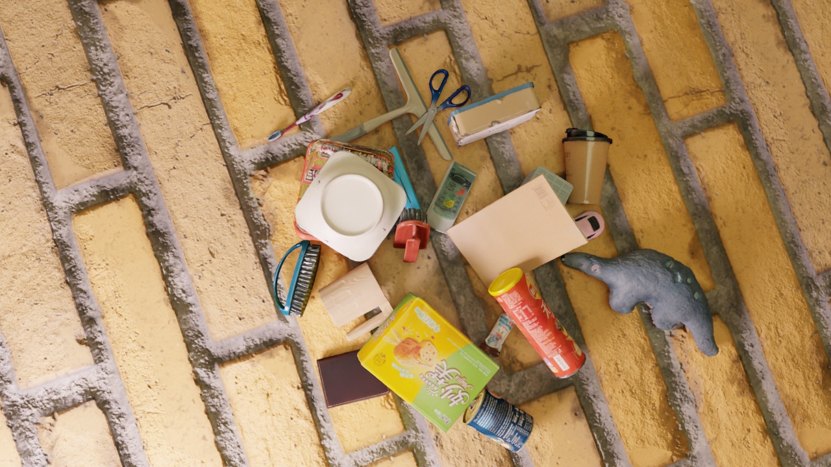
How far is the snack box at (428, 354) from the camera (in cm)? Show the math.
Opposite edges: (381, 324), (473, 400)
Real span across the line of sight: about 21.7 cm
Apparent span = sqrt((473 - 381)^2 + (400 - 324)^2) = 119 px
Focal length: about 600 px
Depth = focal length * real span / apparent span = 600 * 21.7 / 119 = 109.4 cm
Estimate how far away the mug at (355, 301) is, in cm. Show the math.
Opposite edges: (341, 276), (371, 330)
Real span across the line of sight: about 11.3 cm
Apparent span = sqrt((371 - 341)^2 + (330 - 276)^2) = 62 px
Depth = focal length * real span / apparent span = 600 * 11.3 / 62 = 109.4 cm
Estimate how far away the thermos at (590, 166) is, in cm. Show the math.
Opposite edges: (589, 130), (574, 203)
Real span across the line of sight: about 14.3 cm
Apparent span = sqrt((589 - 574)^2 + (203 - 130)^2) = 75 px
Depth = focal length * real span / apparent span = 600 * 14.3 / 75 = 114.4 cm
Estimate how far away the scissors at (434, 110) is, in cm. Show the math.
Opposite edges: (464, 84), (420, 143)
Real span across the line of sight: about 14.2 cm
Apparent span = sqrt((464 - 420)^2 + (143 - 84)^2) = 74 px
Depth = focal length * real span / apparent span = 600 * 14.2 / 74 = 115.1 cm
